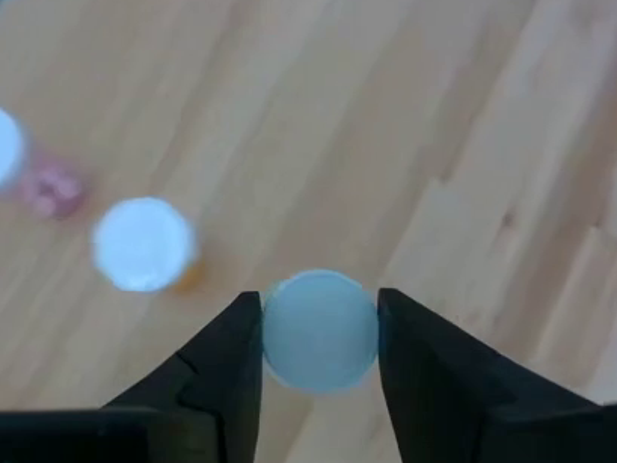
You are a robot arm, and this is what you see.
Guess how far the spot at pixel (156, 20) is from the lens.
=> Close to 20.1 cm.
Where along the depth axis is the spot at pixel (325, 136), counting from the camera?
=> Estimated at 36.0 cm.
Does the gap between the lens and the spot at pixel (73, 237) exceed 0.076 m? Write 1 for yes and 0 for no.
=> 1
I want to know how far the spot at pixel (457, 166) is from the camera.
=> It's about 37.0 cm away.
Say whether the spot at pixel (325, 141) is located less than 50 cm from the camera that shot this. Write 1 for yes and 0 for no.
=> 1
